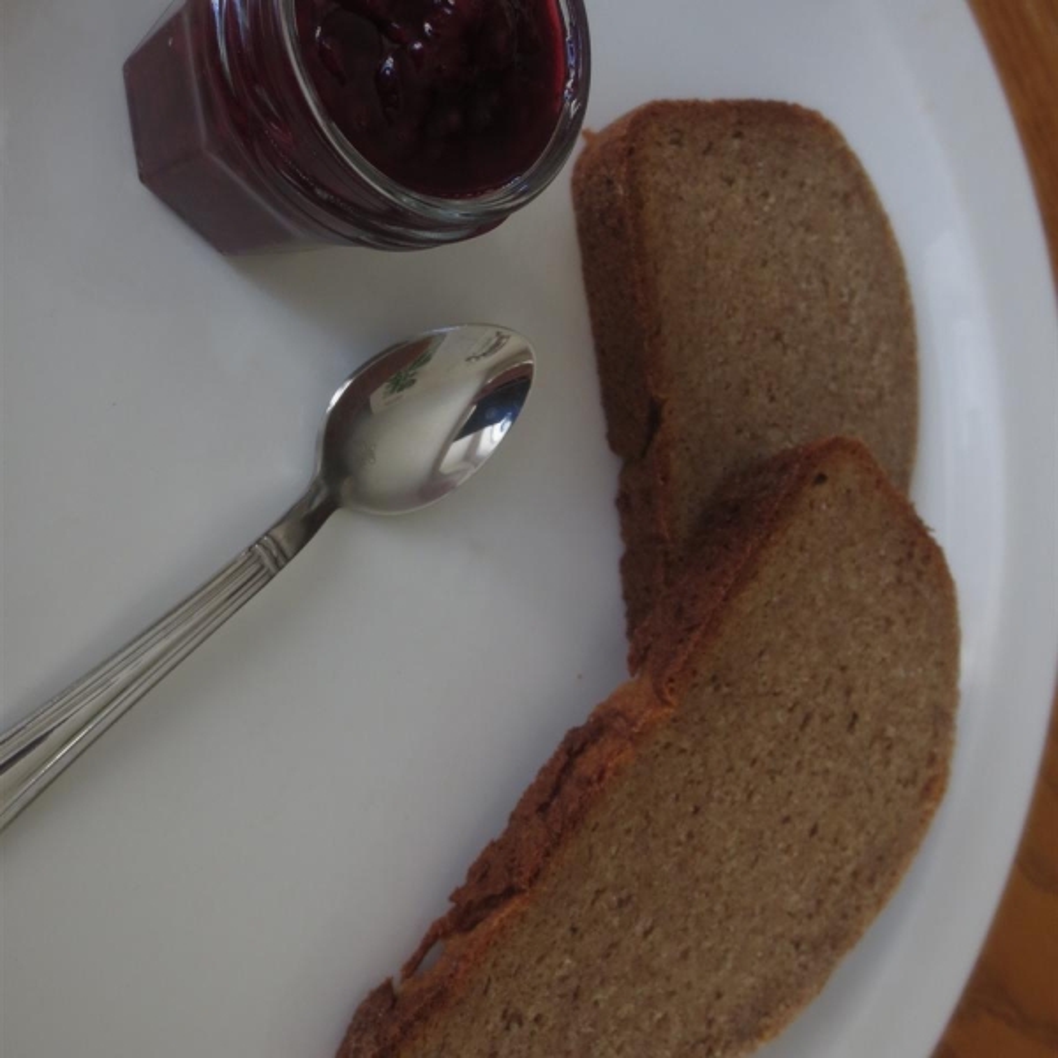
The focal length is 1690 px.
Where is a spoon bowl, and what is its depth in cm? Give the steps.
Location: (424, 418)
Opposite edges: (328, 491), (526, 341)
Apparent size = sqrt((526 - 328)^2 + (491 - 341)^2) = 248 px
True size: about 4.3 cm
Distance from the camera = focal length * true size / apparent size = 1690 * 4.3 / 248 = 29.3 cm
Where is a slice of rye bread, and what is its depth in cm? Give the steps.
Location: (711, 794)
Opposite edges: (510, 1053), (917, 519)
Apparent size = sqrt((917 - 510)^2 + (1053 - 519)^2) = 671 px
True size: about 12.4 cm
Distance from the camera = focal length * true size / apparent size = 1690 * 12.4 / 671 = 31.2 cm
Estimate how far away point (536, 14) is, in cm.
25.3
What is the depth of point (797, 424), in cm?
32.6
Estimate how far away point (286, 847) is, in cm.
29.0
